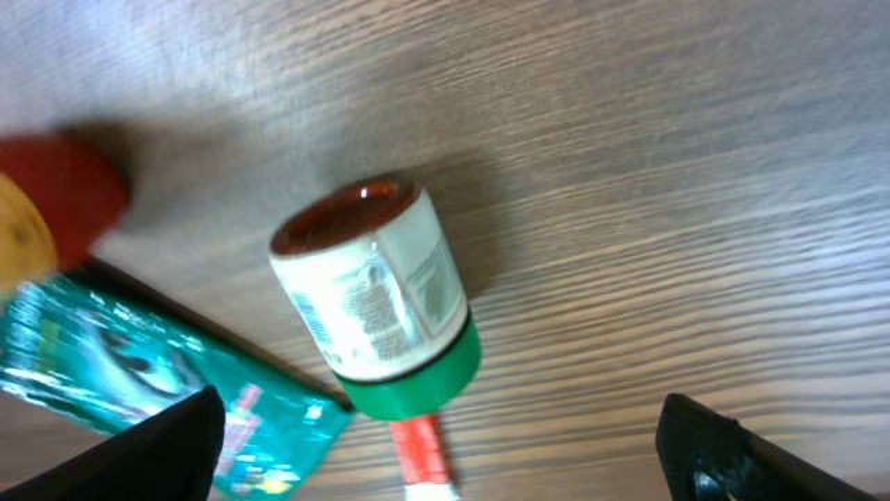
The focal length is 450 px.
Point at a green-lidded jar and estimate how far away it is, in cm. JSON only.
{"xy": [363, 263], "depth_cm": 15.1}
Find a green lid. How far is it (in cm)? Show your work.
Location: (409, 397)
Opposite edges: (358, 407), (480, 350)
Span in the image = √((480 - 358)² + (407 - 350)²) = 135 px
Real span ≈ 5.5 cm
Depth = focal length × real span / span in the image = 450 × 5.5 / 135 = 18.3 cm
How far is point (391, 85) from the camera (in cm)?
18.5
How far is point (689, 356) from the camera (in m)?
0.233
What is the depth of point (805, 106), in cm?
17.1
